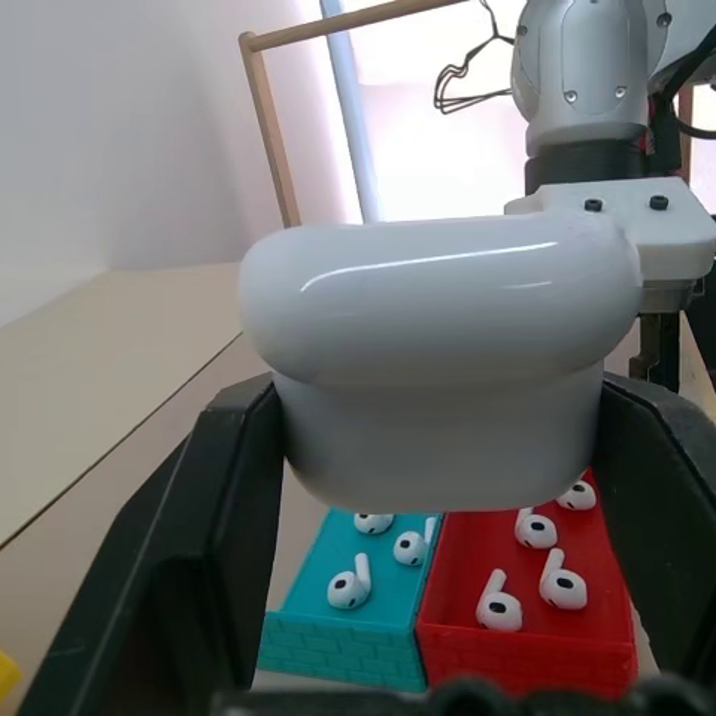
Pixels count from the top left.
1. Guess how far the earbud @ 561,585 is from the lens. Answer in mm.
Estimated at 230 mm.
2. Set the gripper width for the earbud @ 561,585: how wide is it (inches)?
Somewhere near 0.6 in.
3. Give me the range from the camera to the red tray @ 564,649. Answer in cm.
Depth: 18.4 cm.
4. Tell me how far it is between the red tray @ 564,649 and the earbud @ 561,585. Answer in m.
Close to 0.049 m.
